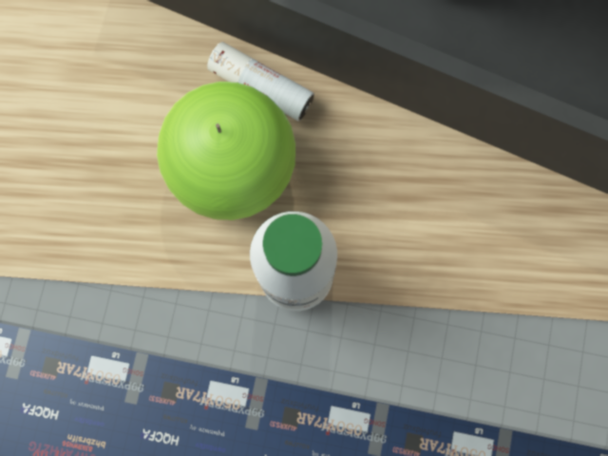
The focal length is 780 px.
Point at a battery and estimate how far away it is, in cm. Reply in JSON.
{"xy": [261, 79], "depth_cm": 49.9}
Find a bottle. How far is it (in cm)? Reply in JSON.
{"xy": [294, 260], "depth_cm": 38.5}
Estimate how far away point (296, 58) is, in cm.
51.5
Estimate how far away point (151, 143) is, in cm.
51.3
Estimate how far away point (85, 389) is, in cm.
108.5
